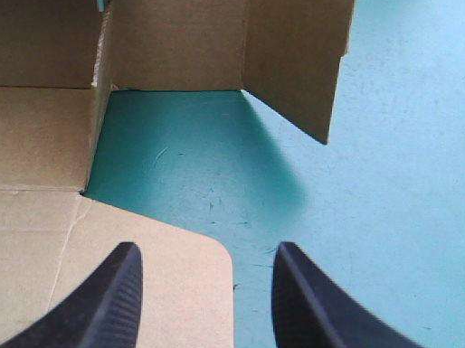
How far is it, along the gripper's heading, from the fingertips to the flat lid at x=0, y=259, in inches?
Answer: Around 4.7 inches forward.
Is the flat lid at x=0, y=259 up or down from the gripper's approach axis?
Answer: Shift down.
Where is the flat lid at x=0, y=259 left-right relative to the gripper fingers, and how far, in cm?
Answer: Best guess: 11.6 centimetres to the left.
